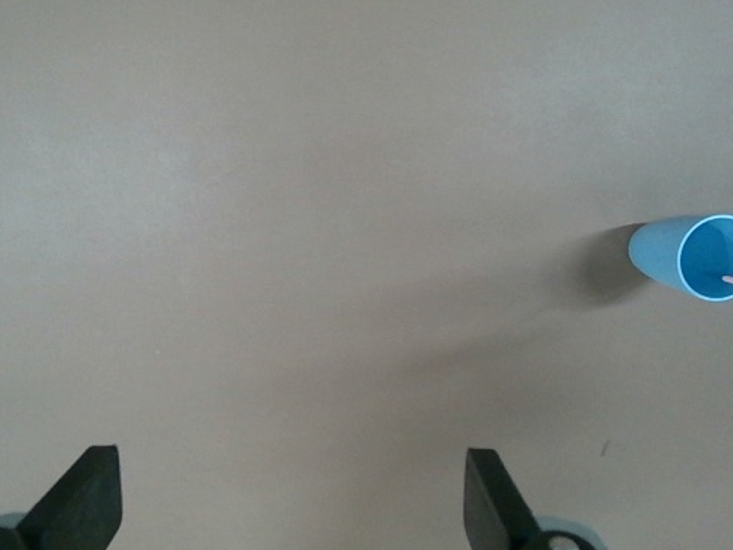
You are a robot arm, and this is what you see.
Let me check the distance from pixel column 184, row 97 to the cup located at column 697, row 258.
About 550 mm
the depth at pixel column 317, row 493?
About 640 mm
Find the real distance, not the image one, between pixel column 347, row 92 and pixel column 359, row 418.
About 342 mm
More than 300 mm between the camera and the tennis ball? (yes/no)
Tennis ball not found
